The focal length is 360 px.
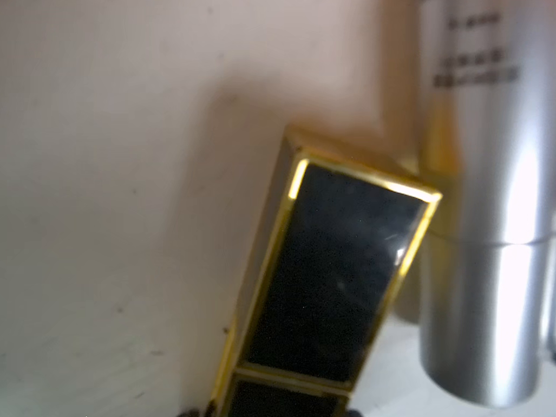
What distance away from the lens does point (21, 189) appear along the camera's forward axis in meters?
0.07

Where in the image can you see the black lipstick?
[327, 285]

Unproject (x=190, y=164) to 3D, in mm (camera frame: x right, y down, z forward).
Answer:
(-16, -8, 68)

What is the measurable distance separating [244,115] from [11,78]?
4.0 centimetres

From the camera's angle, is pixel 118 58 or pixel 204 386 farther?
pixel 204 386

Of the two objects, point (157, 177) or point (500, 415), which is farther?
point (500, 415)

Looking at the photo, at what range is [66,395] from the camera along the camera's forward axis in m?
0.08

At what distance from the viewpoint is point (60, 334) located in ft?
0.26

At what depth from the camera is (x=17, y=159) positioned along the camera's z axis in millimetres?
67

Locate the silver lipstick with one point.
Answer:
(489,240)

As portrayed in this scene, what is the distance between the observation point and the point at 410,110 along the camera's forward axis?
6.7 cm

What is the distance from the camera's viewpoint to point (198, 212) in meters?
0.07

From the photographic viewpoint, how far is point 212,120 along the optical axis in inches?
2.60

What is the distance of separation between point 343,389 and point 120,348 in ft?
0.16

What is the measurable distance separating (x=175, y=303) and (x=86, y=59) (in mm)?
46

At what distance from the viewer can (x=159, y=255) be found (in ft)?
0.24

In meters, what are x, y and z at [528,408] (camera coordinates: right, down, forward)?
(0.065, 0.049, 0.093)
